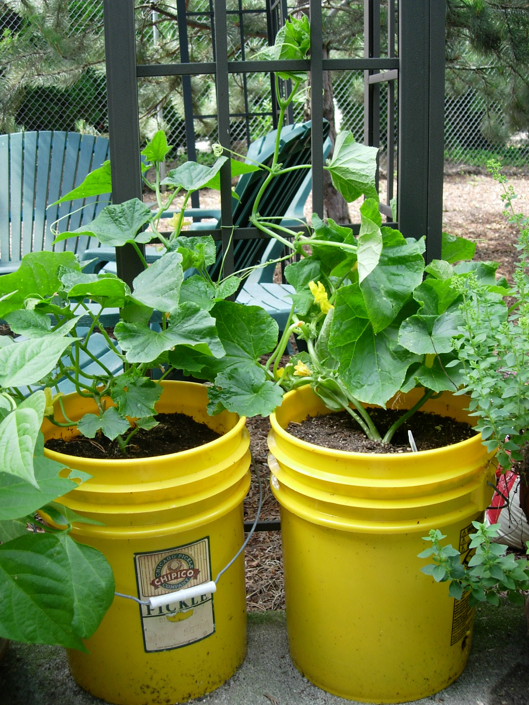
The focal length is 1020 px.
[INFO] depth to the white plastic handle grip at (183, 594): 137 cm.
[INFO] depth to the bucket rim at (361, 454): 134 cm.
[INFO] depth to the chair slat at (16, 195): 368 cm.
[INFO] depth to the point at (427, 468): 135 cm.
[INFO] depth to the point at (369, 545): 136 cm.
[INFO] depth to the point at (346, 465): 135 cm.
